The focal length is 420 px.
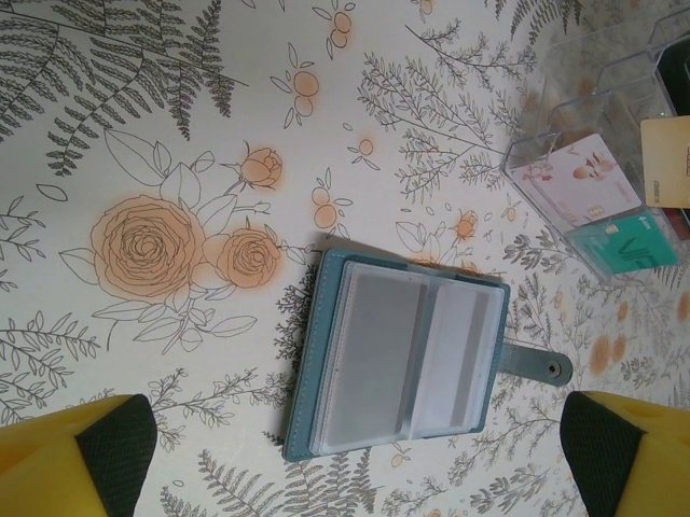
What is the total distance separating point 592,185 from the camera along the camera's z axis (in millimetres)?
288

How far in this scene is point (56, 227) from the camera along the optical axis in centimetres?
14.3

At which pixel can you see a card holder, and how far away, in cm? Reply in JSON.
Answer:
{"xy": [399, 357], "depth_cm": 22.7}

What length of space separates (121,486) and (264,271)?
0.377ft

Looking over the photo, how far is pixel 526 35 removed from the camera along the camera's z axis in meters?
0.278

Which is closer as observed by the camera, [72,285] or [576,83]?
[72,285]

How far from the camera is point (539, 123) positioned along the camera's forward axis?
0.917ft

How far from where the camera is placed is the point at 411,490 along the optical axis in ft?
0.866

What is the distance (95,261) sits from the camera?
5.94 inches

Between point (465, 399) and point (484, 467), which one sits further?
point (484, 467)

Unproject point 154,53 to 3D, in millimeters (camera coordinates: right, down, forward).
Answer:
(-72, -76, 154)

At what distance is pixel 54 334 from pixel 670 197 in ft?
1.133

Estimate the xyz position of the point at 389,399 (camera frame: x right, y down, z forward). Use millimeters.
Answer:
(22, 75, 226)

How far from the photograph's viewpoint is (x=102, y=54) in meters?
0.145

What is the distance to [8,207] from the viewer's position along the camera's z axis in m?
0.135

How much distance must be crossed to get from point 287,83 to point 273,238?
0.227ft

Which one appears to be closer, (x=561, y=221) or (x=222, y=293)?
(x=222, y=293)

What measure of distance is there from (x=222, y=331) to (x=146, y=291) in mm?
36
